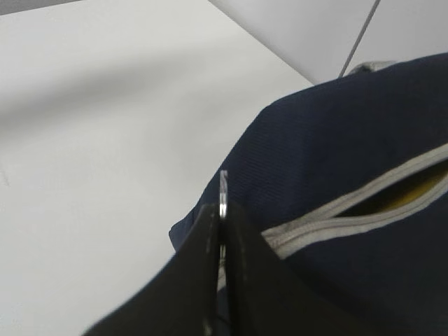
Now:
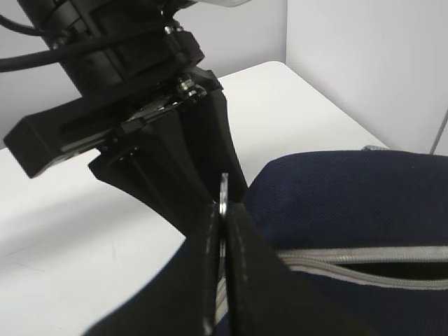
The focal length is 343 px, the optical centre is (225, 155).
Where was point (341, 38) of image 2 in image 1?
out of view
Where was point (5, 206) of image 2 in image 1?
out of view
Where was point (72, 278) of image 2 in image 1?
out of view
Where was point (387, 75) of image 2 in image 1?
out of view
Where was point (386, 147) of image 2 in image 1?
[303, 76]
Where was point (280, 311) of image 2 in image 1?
on the gripper
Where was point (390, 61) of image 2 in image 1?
out of view
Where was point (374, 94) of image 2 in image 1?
[296, 20]
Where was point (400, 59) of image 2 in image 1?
out of view
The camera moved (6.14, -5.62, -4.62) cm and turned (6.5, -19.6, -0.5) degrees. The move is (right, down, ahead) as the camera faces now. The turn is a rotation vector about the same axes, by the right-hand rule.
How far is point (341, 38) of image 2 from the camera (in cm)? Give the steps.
Match in image 1: out of view, so can't triangulate
Estimated depth ~ 57.9 cm
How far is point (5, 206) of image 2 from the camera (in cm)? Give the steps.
Match in image 1: out of view, so can't triangulate
Estimated depth ~ 54.4 cm
